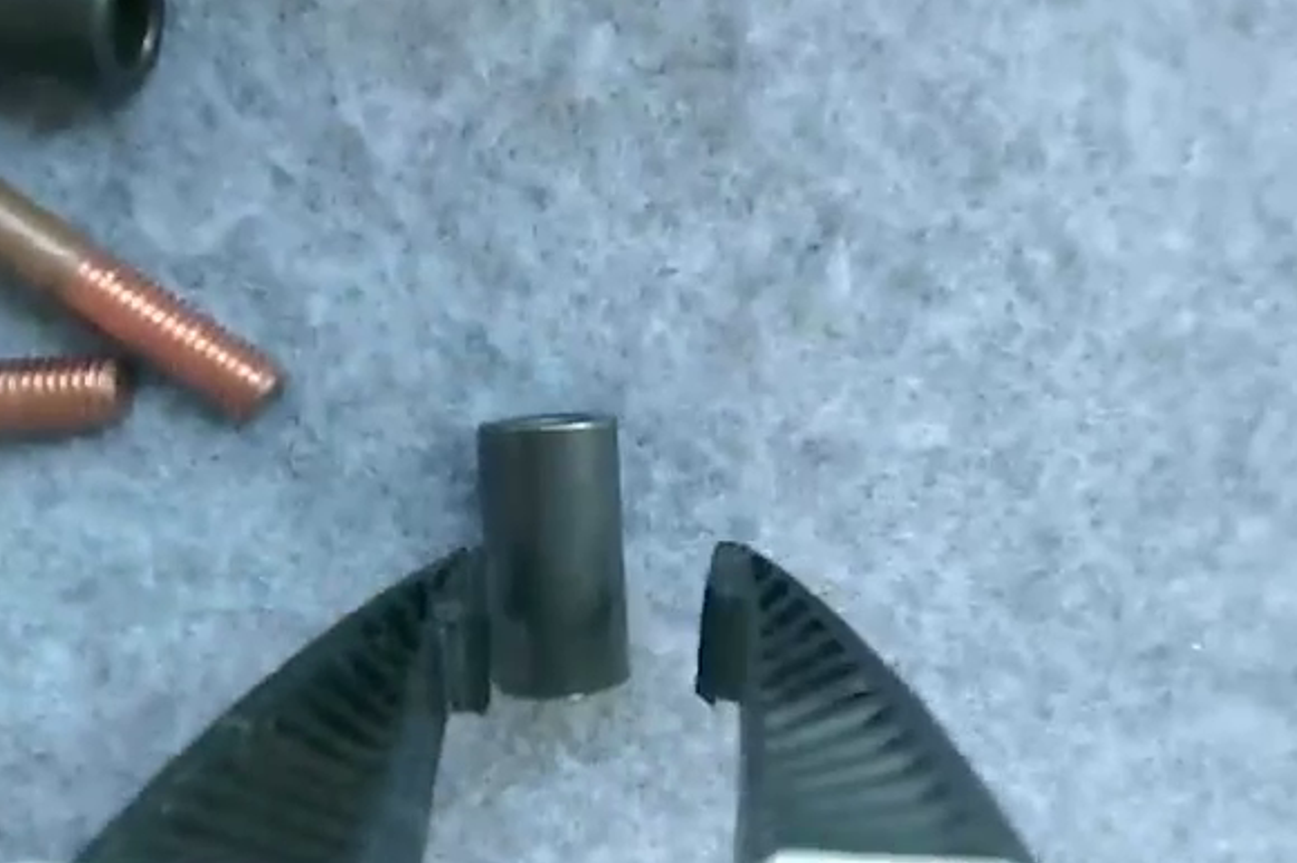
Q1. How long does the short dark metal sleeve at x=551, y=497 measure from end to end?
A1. Roughly 1.3 inches.

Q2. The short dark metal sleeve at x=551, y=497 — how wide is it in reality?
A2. Close to 0.6 inches.

